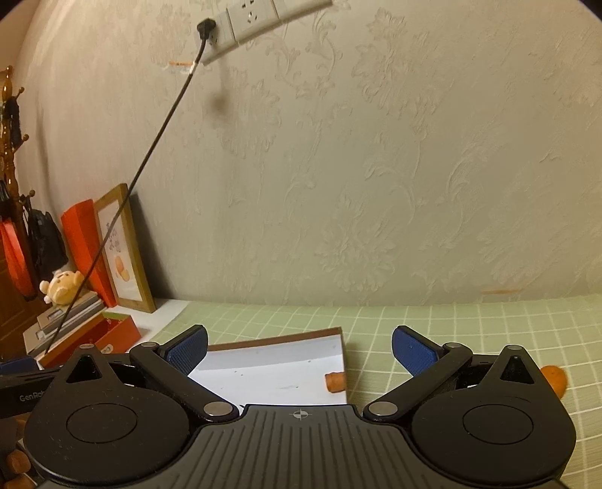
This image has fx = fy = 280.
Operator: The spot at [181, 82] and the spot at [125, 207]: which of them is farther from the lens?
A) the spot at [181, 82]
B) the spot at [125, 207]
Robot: B
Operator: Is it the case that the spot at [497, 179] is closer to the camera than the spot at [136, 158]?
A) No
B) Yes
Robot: B
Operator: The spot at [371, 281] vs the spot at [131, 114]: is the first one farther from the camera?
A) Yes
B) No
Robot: B
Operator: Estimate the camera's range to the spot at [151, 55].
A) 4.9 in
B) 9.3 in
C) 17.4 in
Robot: C
